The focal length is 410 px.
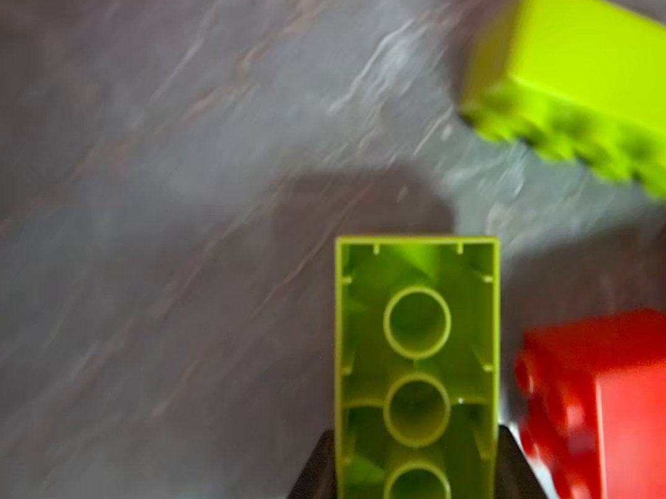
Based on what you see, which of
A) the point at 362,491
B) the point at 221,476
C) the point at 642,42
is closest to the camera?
the point at 642,42

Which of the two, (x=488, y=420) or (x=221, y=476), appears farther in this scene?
(x=221, y=476)

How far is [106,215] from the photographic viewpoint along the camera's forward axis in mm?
102

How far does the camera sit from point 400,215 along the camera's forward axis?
10.1cm

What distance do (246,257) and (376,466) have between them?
0.168 ft

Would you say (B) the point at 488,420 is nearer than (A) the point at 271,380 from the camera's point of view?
Yes

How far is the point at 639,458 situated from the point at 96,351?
11.6cm

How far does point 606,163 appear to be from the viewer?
0.282ft

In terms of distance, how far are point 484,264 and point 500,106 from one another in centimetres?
3.1

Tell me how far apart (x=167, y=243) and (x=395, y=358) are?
0.185 feet

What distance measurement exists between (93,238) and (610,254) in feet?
0.41

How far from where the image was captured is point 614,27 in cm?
6.6

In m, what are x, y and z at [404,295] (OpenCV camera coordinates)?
(0.014, 0.008, 0.080)

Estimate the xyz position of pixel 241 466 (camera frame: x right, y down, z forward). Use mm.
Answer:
(-20, 47, 108)

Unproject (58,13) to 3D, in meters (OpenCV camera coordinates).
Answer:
(-0.057, -0.047, 0.098)

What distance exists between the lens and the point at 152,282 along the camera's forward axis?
10.4 centimetres

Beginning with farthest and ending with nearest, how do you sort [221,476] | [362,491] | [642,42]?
[221,476]
[362,491]
[642,42]

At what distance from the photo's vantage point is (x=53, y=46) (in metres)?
0.10

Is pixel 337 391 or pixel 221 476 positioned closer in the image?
pixel 337 391

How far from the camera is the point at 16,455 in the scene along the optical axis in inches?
4.25

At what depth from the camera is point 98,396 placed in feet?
0.35

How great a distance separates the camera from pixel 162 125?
0.10 meters

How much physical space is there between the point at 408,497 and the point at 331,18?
99 millimetres
